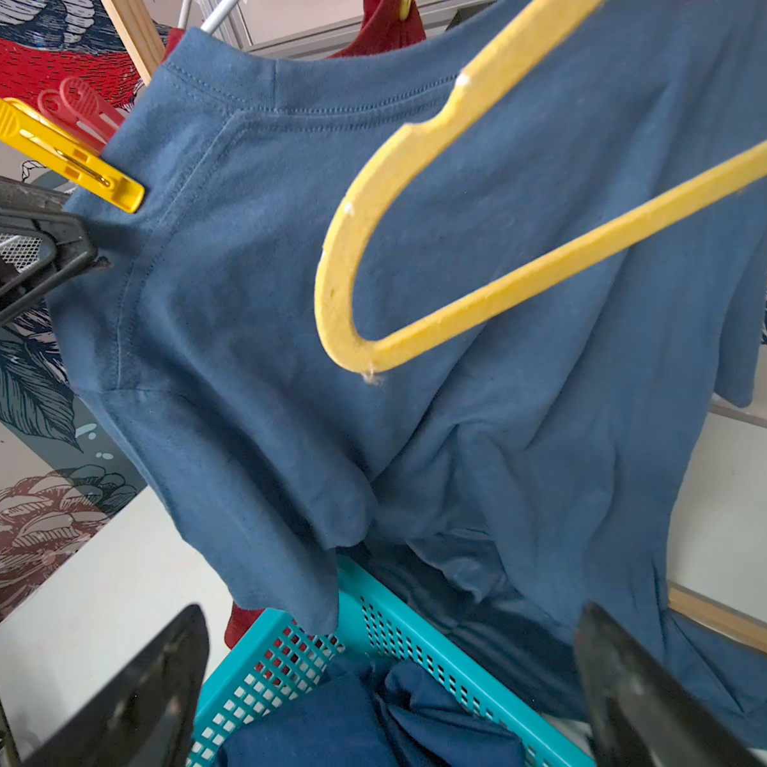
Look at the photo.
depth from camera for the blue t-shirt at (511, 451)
Approximately 34.1 centimeters.

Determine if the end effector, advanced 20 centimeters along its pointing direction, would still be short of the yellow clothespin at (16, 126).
nope

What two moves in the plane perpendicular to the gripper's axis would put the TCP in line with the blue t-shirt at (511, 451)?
You'd move 9.5 centimeters right and 11.2 centimeters down.

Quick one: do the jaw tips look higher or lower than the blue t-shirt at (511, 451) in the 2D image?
In the 2D image, the jaw tips appear lower than the blue t-shirt at (511, 451).

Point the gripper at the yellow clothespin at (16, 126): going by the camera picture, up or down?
Up, in the camera frame.

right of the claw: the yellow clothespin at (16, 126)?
nope

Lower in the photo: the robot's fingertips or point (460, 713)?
In the photo, point (460, 713) appears lower than the robot's fingertips.

